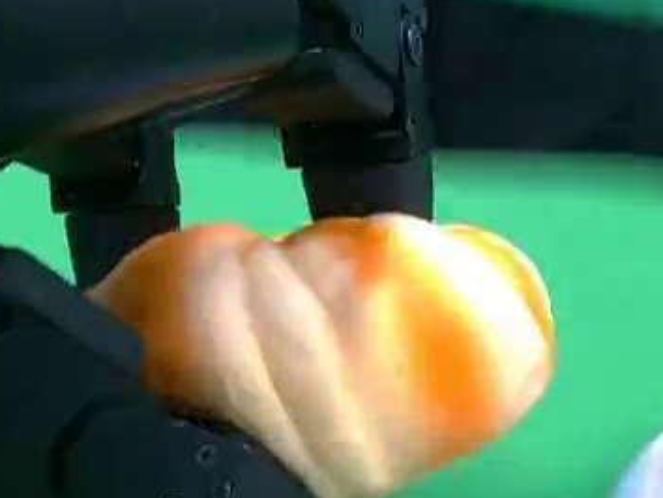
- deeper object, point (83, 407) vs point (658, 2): Point (658, 2)
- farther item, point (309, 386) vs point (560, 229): Point (560, 229)
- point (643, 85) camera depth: 74.7 cm
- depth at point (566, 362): 27.8 cm
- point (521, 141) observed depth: 80.0 cm
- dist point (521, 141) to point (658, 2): 18.4 cm
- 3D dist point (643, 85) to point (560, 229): 43.4 cm
